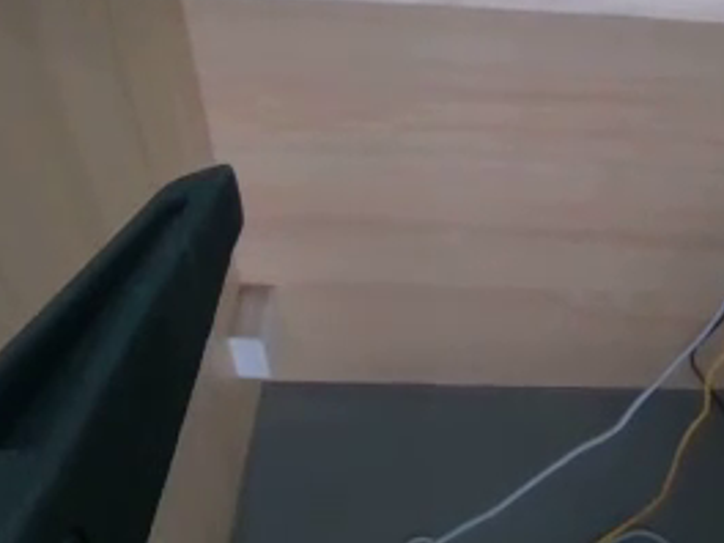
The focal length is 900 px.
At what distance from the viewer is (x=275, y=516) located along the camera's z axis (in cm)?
116.9

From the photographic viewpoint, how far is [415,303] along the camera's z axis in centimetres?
115.4

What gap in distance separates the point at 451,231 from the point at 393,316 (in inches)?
7.03

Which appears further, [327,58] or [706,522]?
[706,522]

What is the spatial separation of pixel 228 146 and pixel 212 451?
337 millimetres

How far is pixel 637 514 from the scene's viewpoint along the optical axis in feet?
3.720

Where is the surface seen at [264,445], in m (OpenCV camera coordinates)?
(-0.123, 0.225, 1.221)

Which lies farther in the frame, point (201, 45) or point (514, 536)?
point (514, 536)

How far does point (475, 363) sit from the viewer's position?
1242 millimetres

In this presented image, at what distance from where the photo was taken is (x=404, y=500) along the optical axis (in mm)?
1168

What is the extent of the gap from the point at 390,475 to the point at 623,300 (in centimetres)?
37.3

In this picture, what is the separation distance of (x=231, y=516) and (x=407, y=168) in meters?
0.483

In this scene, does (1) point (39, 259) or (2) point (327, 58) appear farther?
(2) point (327, 58)

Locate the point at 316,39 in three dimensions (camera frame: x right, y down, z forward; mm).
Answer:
(-43, -218, 870)

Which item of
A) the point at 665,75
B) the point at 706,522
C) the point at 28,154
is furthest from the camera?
the point at 706,522

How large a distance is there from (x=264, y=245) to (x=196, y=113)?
0.223 metres

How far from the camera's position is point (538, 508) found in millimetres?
1149

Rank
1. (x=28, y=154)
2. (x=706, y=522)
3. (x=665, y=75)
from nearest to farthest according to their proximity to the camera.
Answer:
(x=28, y=154)
(x=665, y=75)
(x=706, y=522)

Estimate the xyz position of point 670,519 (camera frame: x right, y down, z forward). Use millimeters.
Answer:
(390, 320, 1126)

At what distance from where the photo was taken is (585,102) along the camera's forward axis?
35.13 inches

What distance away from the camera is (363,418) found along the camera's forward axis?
123.4 centimetres

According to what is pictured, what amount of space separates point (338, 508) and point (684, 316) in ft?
1.643

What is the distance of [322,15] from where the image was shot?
2.803ft
